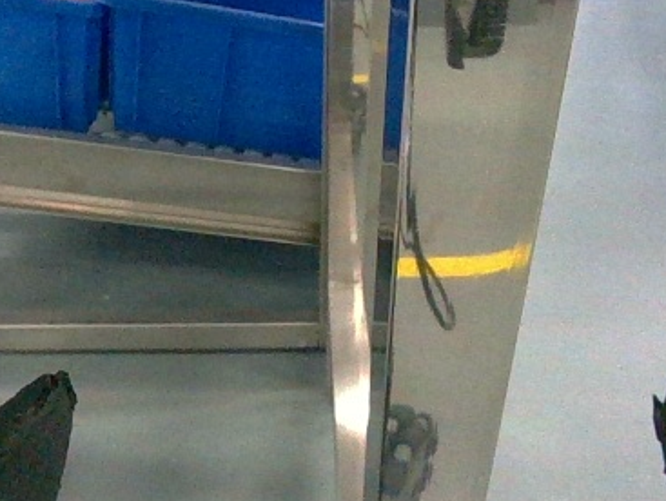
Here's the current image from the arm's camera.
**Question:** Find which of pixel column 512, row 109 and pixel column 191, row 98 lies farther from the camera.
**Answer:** Pixel column 191, row 98 sits farther back.

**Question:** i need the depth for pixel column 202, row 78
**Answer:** 848 millimeters from the camera.

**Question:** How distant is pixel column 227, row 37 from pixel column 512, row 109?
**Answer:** My estimate is 695 millimeters.

